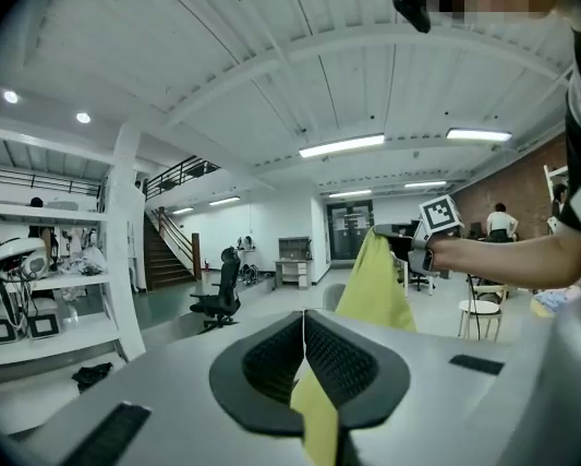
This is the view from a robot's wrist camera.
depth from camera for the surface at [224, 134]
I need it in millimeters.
2196 millimeters.

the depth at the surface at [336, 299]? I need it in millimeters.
1342 millimeters.

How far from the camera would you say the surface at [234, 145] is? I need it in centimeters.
252.8 centimeters.

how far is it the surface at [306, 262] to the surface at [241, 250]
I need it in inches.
75.7 inches.

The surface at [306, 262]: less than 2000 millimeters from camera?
No.

